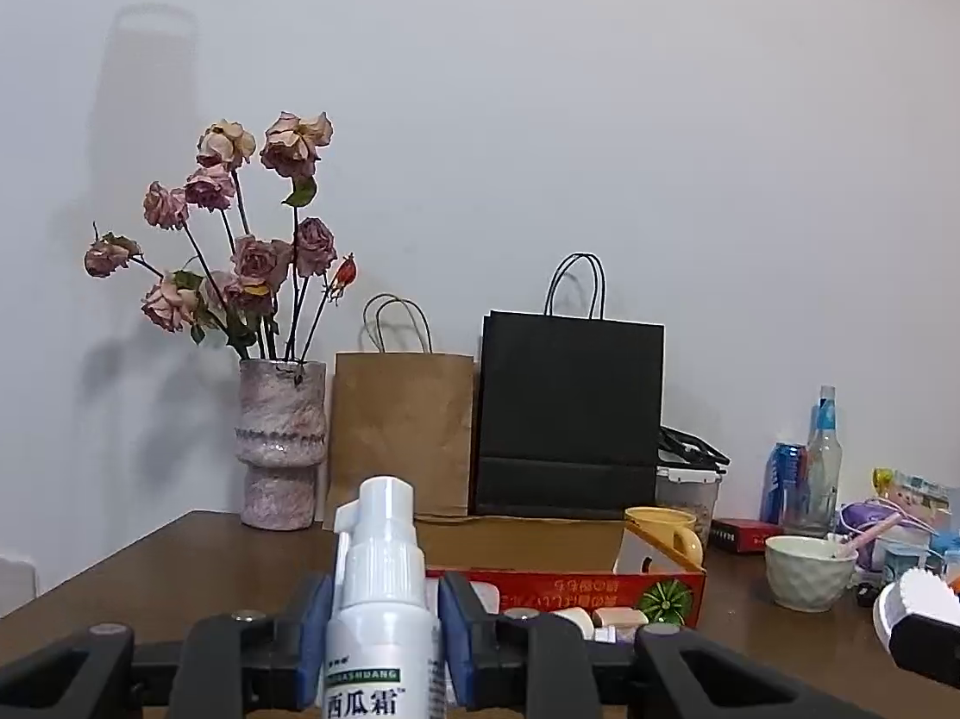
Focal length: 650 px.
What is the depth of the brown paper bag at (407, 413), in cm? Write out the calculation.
Real size ≈ 20.6 cm
Edges: (331, 409), (471, 417)
Apparent size = √((471 - 331)² + (417 - 409)²) = 140 px
Distance from the camera = focal length · real size / apparent size = 650 · 20.6 / 140 = 95.6 cm
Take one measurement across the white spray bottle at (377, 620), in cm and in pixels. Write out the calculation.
Real size ≈ 2.2 cm
Edges: (329, 620), (437, 620)
Apparent size = 437 - 329 = 108 px
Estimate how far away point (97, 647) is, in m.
0.09
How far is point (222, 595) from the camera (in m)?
0.62
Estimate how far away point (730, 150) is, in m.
0.90
